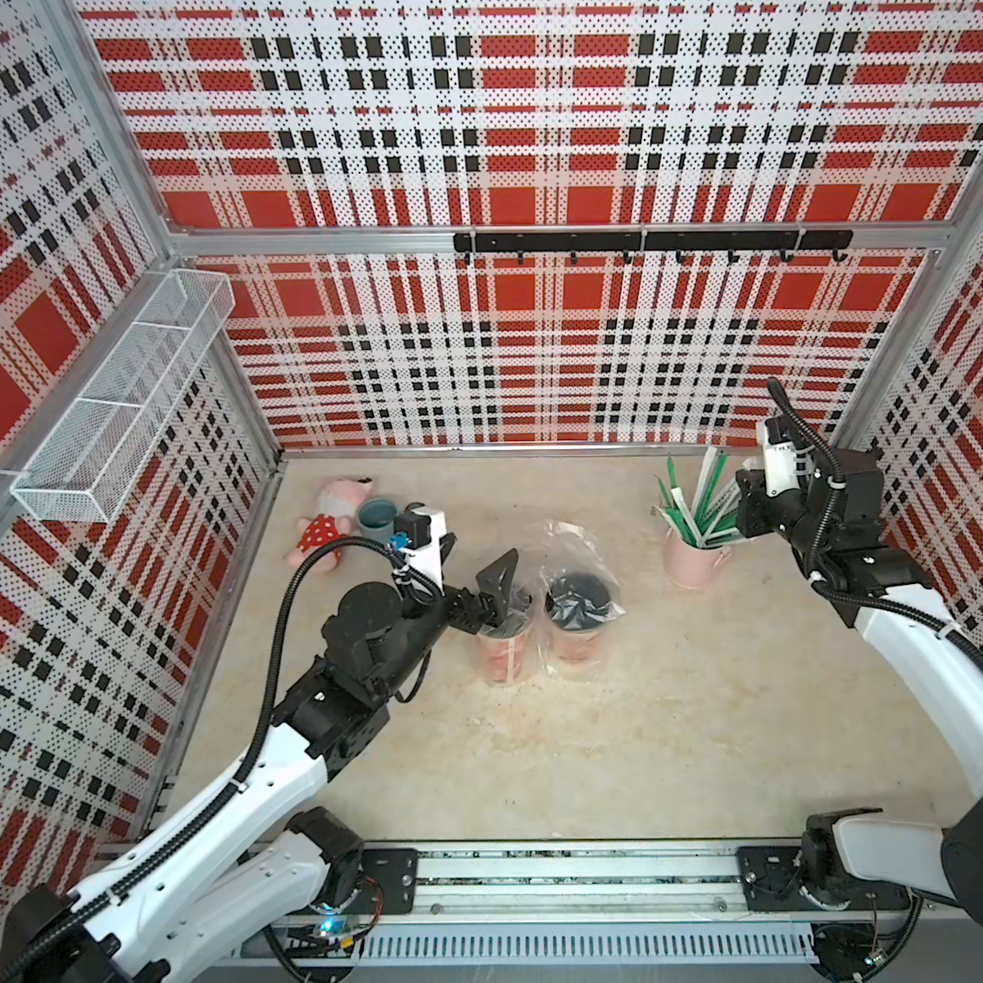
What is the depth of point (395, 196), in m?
0.879
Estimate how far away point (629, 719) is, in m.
0.892
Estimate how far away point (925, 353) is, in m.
1.016
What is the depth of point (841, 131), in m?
0.816
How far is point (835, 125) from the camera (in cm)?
81.1
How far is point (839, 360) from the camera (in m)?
1.112
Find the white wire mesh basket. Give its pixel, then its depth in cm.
(122, 396), 77.5 cm
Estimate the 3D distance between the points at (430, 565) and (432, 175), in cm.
58.7
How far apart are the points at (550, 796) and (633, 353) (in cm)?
76.4
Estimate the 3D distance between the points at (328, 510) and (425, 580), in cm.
52.4
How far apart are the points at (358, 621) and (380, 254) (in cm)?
66.6
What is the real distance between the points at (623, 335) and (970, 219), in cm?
52.8
